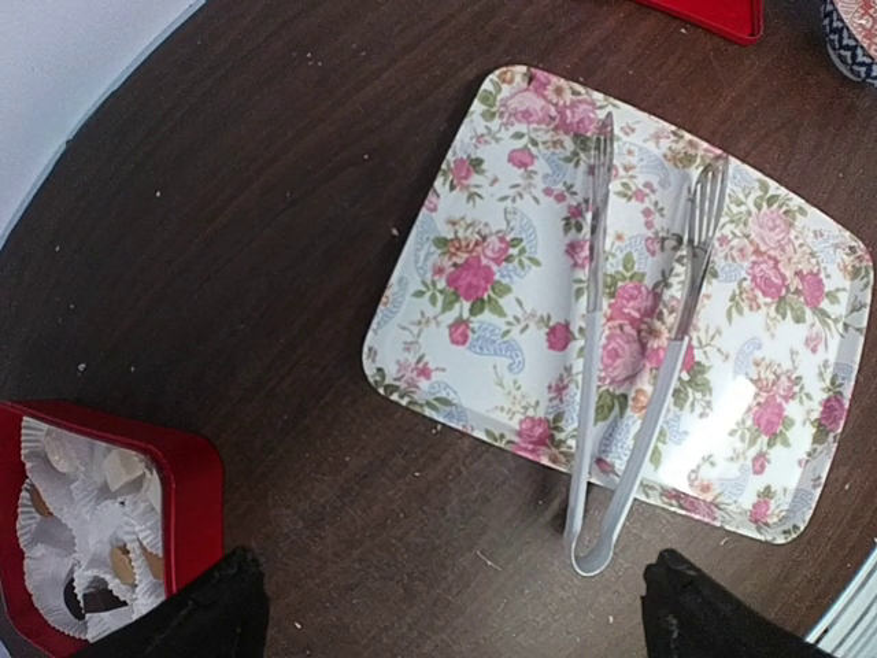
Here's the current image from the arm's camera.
<question>closer to the fingertips — the floral tray located at [473, 343] or the red box located at [187, 459]?</question>
<answer>floral tray</answer>
<question>Relative to the photo, should the red lid located at [735, 19] be pushed down or up so it arrives at the red box located at [187, 459]?</question>
<answer>down</answer>
<question>Relative to the gripper, is the red lid located at [735, 19] positioned on the left or the right in this image?</question>
<answer>right</answer>
